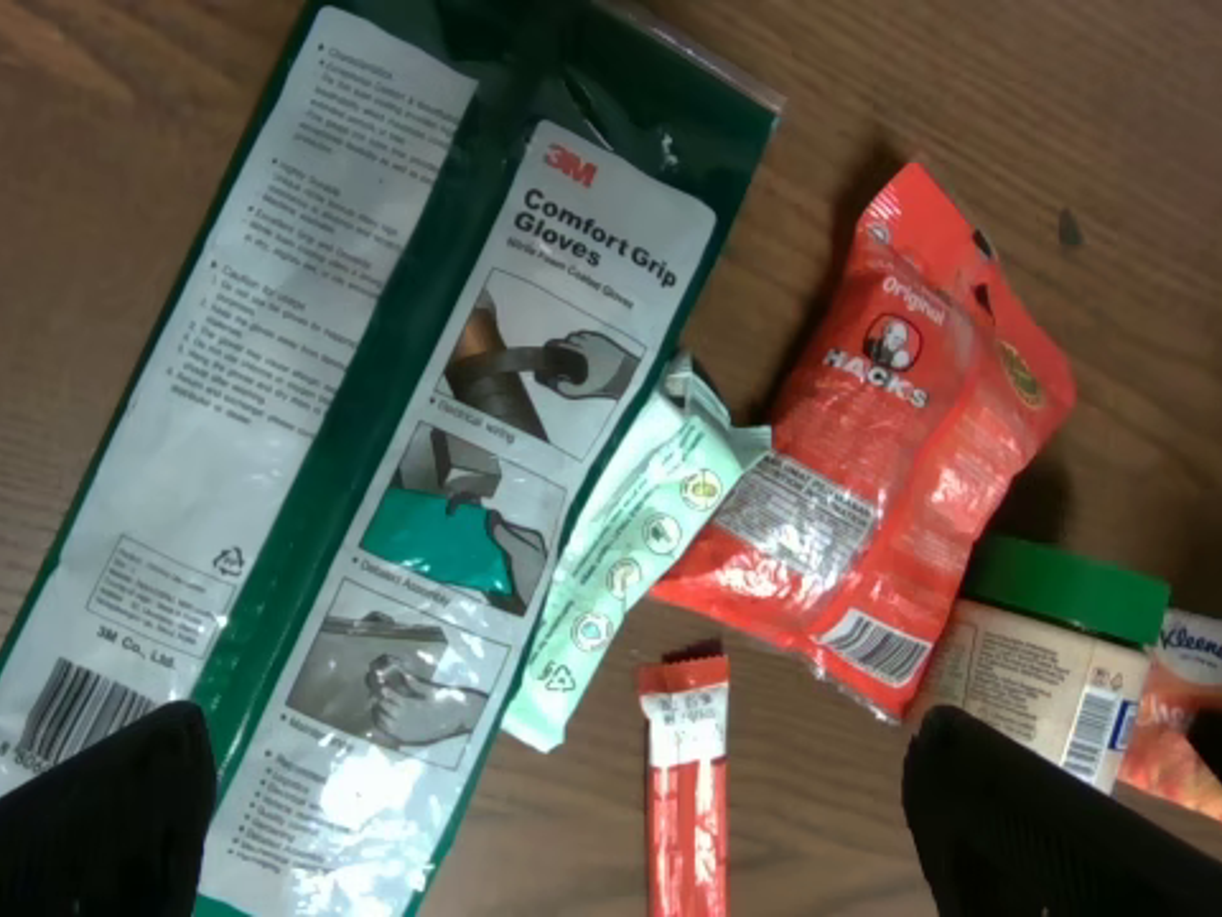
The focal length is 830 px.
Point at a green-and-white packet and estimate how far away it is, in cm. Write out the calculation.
Pixel: (681, 459)
Edge pixels: (505, 729), (721, 405)
Size in the image = √((721 − 505)² + (729 − 405)²) = 389 px
True size ≈ 12.3 cm
Distance = focal length × true size ÷ size in the image = 830 × 12.3 ÷ 389 = 26.2 cm
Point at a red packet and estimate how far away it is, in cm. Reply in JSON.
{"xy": [681, 686], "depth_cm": 28.4}
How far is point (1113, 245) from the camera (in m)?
0.332
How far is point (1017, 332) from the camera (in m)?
0.293
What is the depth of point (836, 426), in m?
0.262
